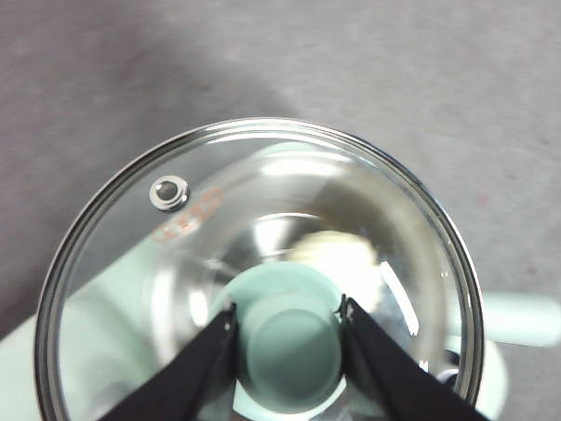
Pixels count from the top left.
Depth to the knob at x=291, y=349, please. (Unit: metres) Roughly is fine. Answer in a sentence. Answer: In camera coordinates, the knob at x=291, y=349 has a depth of 0.11 m.
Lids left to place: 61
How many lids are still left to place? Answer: 61 lids
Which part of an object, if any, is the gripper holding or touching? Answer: The lid's pale green knob
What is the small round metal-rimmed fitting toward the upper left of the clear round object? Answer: A steam vent
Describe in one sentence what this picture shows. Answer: A black gripper is at the pale green knob of a clear glass lid, with a shiny metal interior and pale green items visible below it and a grey surface around them.
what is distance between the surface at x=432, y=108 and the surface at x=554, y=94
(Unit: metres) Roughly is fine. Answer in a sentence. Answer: From the surface at x=432, y=108 to the surface at x=554, y=94 it is 0.13 m.
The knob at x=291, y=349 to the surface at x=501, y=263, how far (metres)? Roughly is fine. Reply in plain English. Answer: Straight-line distance, the knob at x=291, y=349 to the surface at x=501, y=263: 0.34 m.
